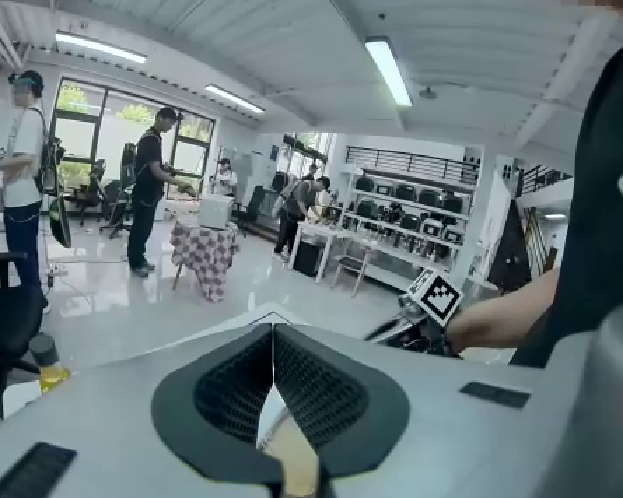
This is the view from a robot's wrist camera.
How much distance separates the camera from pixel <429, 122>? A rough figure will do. 351cm
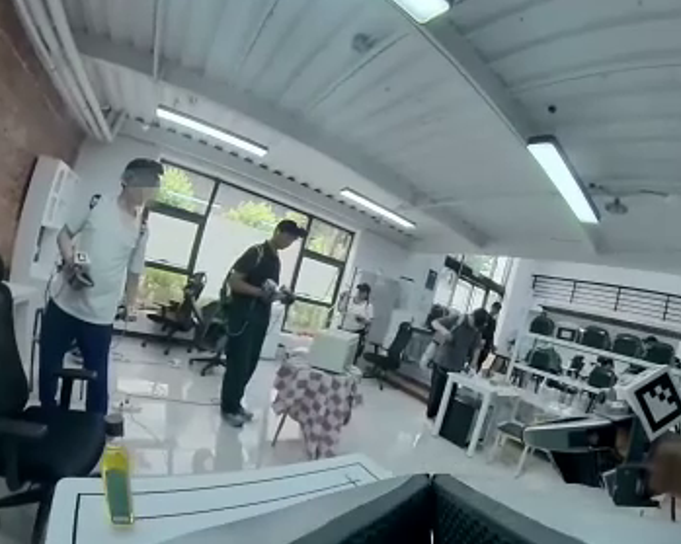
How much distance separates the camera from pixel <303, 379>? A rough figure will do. 214cm
